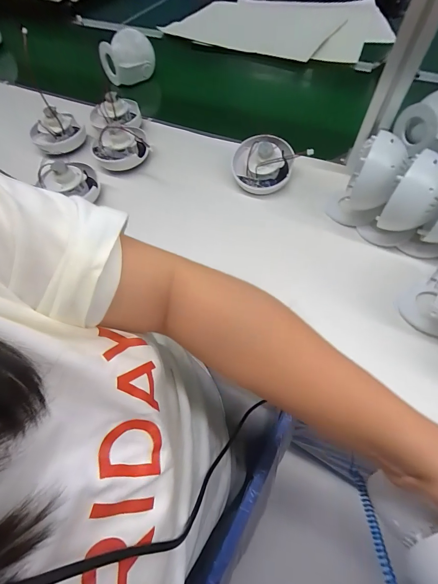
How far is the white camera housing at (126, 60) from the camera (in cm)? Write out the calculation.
Edges: (126, 27), (126, 86)
Actual size ≈ 15.5 cm
Size in pixels = 86 - 27 = 59 px
Focal length ≈ 280 px
Depth = focal length * actual size / size in pixels = 280 * 15.5 / 59 = 73.6 cm
